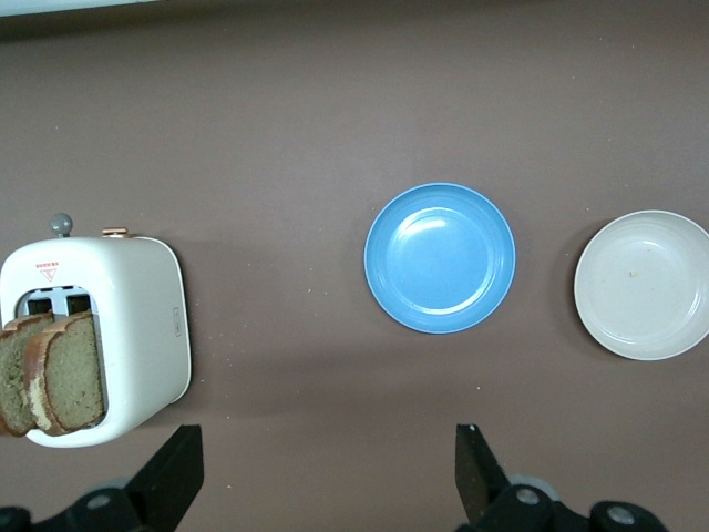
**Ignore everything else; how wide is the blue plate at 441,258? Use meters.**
I'd say 0.201 meters.

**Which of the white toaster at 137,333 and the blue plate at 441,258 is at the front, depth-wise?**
Should be the white toaster.

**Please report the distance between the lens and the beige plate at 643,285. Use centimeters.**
I'd say 57.3 centimeters.

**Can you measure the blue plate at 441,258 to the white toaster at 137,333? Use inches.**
My estimate is 15.0 inches.

